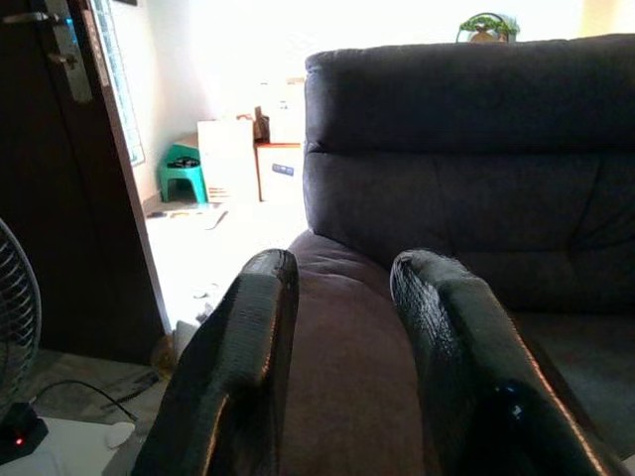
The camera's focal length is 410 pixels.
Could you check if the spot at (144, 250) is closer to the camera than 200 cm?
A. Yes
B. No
A
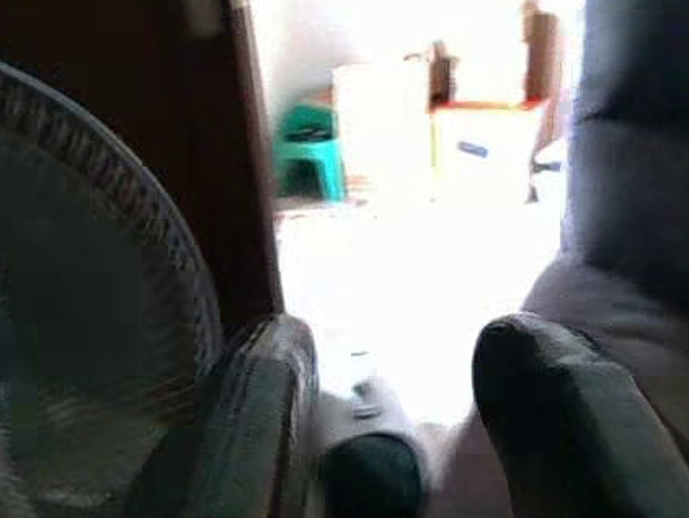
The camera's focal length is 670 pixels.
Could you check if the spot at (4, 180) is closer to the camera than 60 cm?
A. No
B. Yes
B
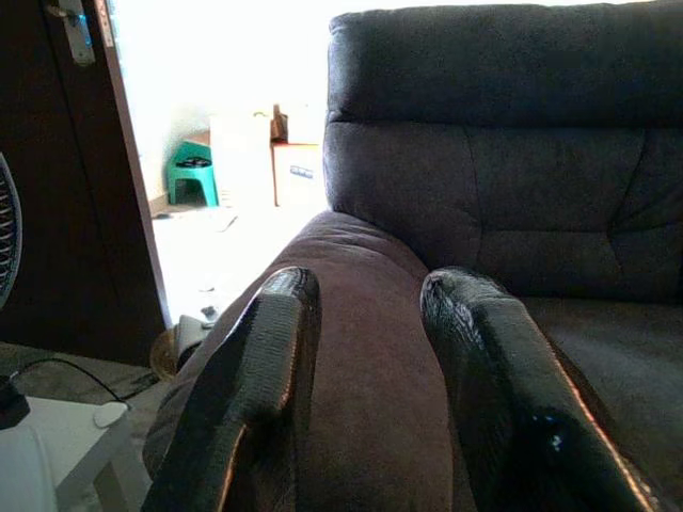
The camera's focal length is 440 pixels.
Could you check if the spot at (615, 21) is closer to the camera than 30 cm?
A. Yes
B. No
B
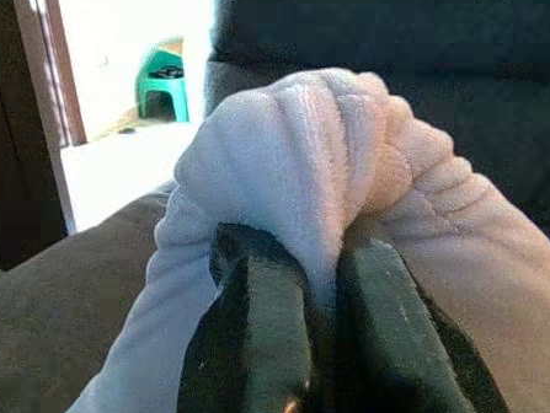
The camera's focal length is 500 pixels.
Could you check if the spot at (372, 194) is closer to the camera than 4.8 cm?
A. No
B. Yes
A
